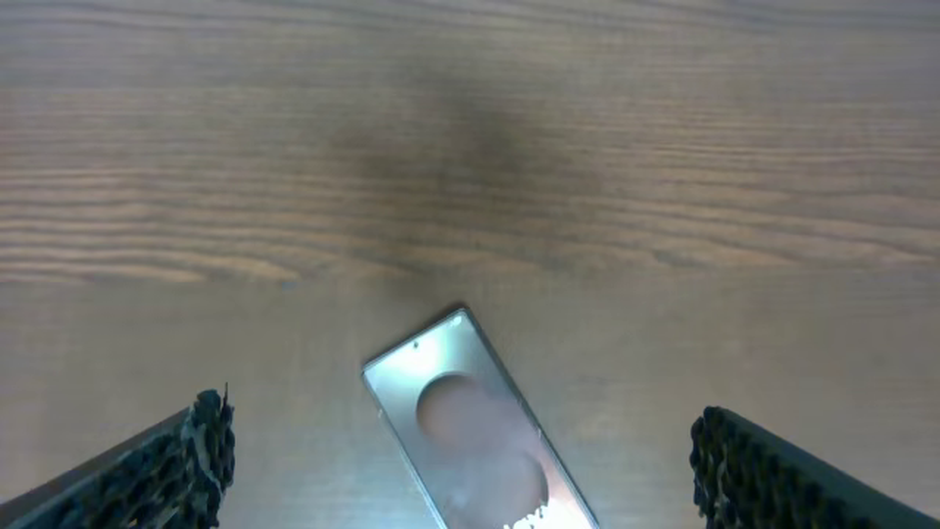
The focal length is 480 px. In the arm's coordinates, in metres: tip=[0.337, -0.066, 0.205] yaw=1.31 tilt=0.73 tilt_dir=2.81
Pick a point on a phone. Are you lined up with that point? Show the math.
Phone: pixel (481, 457)
Where the gripper would land if lowered vertically: (448, 408)
Gap right in the image ~ 0.020 m
Gap up in the image ~ -0.028 m
Image right, in the arm's axes = (cos(yaw), sin(yaw)) = (cos(1.31), sin(1.31)) = (0.258, 0.966)
Image up, in the arm's axes = (-sin(yaw), cos(yaw)) = (-0.966, 0.258)
Move = gap right * image right + gap up * image up = 0.020 * (0.258, 0.966) + (-0.028) * (-0.966, 0.258) = (0.032, 0.012) m
Goal = tip + move = (0.337, -0.066) + (0.032, 0.012) = (0.369, -0.054) m
Length of the move = sqrt(0.032**2 + 0.012**2) = 0.034 m
Lined up (within 0.02 m)? 0.034 >= 0.02, so no
